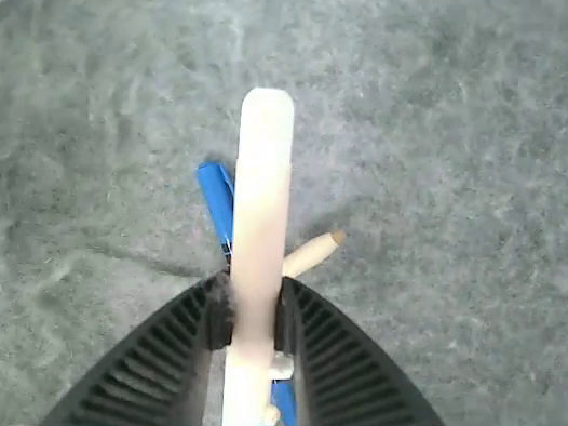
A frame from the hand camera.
viewer distance to point x=406, y=174 (inches) ... 9.3
spatial distance point x=475, y=270 to point x=362, y=323 (inches) ... 2.4
point x=546, y=119 camera range (inches) ... 8.9
